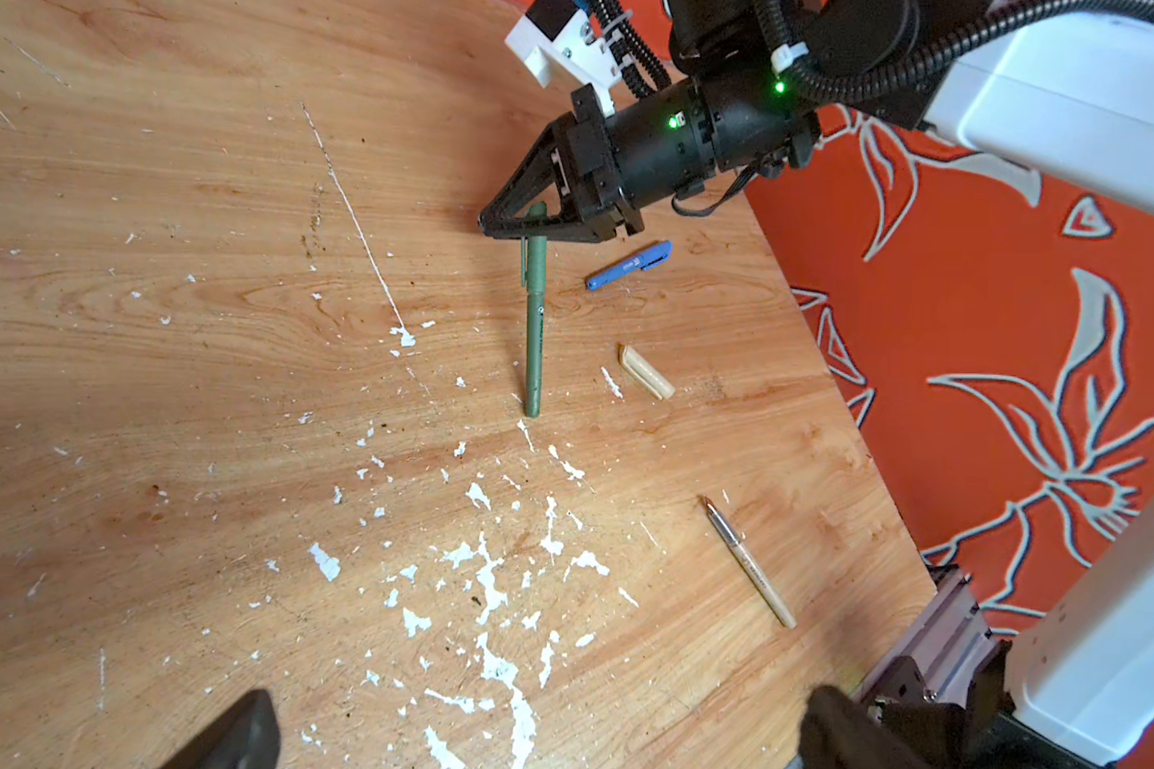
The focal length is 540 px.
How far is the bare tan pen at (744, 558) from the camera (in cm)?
42.8
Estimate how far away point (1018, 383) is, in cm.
60.3
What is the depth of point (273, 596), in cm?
25.9
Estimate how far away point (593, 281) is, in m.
0.469
